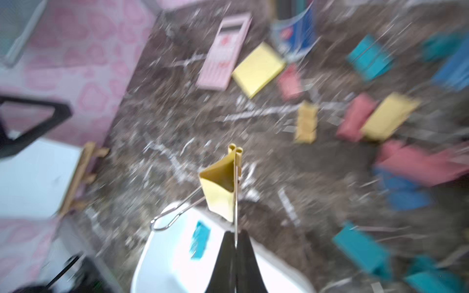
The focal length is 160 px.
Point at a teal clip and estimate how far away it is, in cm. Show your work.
Location: (370, 60)
Opposite edges: (357, 46), (383, 73)
Apparent span = sqrt((383 - 357)**2 + (73 - 46)**2) = 37 px
Physical span ~ 5.1 cm
Distance = focal length * physical span / apparent span = 160 * 5.1 / 37 = 22.1 cm
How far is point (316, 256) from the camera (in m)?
0.204
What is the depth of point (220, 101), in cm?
34.6
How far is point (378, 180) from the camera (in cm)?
19.6
